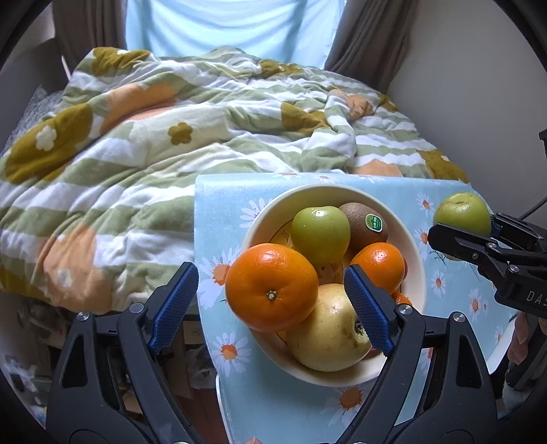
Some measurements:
Compared with the green sticker @ [374, 223], point [121, 164] is farther from the lens by 225 mm.
Of point [289, 258] and point [191, 79], the one in front from the camera's view is point [289, 258].
The distance from the camera to point [150, 157] comes out to 459 mm.
Measured from the camera, point [214, 147] is 515 mm away.
The distance from the green sticker @ [374, 223] to point [289, 258] is 121 mm.
